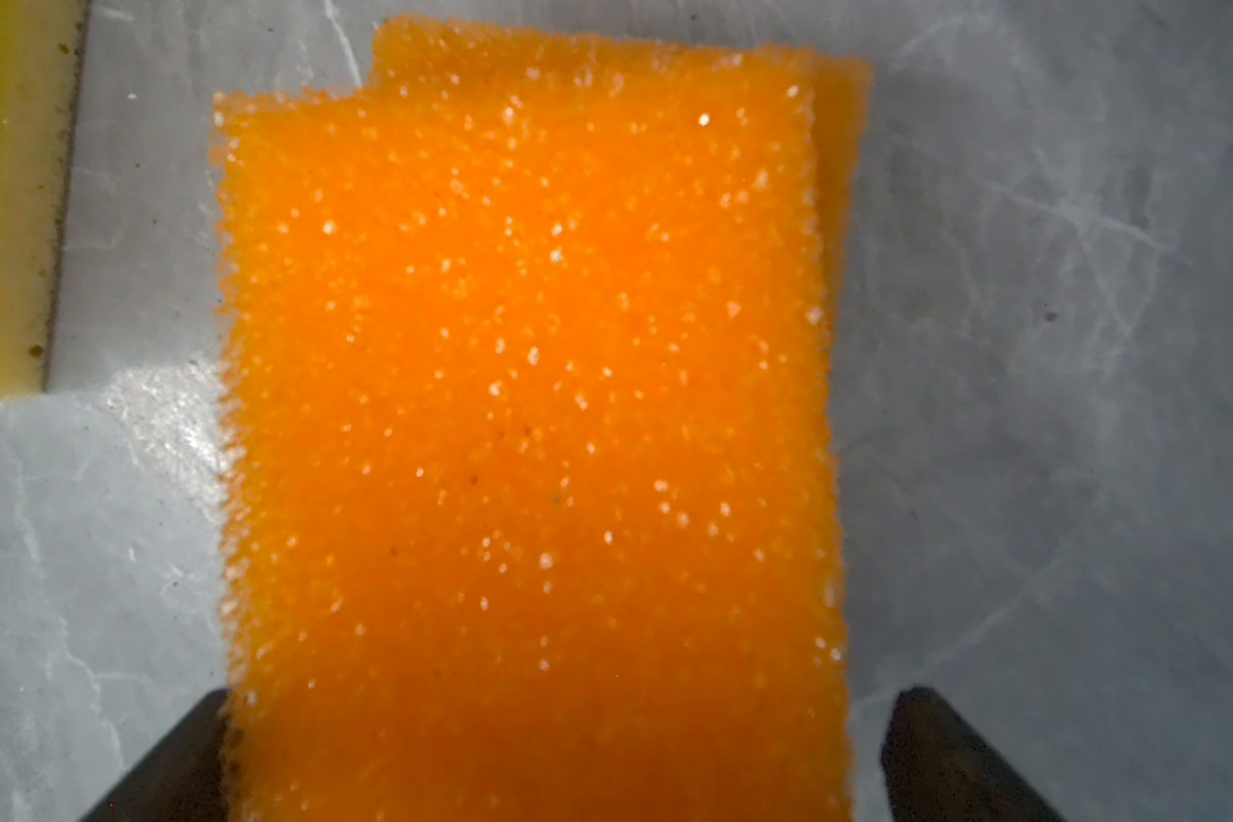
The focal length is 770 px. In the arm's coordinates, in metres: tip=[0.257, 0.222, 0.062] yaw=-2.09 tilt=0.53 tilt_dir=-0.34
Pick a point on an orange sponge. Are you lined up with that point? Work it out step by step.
Orange sponge: at (452, 737)
Spot straight below the gripper: (618, 601)
Error right in the image ≈ -0.014 m
Error up in the image ≈ 0.006 m, ignoring height (the point only appears below the landing spot because of the viewpoint)
Image right, in the arm's axes = (cos(yaw), sin(yaw)) = (cos(-2.09), sin(-2.09)) = (-0.496, -0.868)
Image up, in the arm's axes = (-sin(yaw), cos(yaw)) = (0.868, -0.496)
Move = error right × image right + error up × image up = -0.014 × (-0.496, -0.868) + 0.006 × (0.868, -0.496) = (0.012, 0.009) m
Goal = tip + move = (0.257, 0.222) + (0.012, 0.009) = (0.269, 0.231) m
Length of the move = √(0.012² + 0.009²) = 0.015 m
Lined up (within 0.02 m)? 0.015 < 0.02, so yes
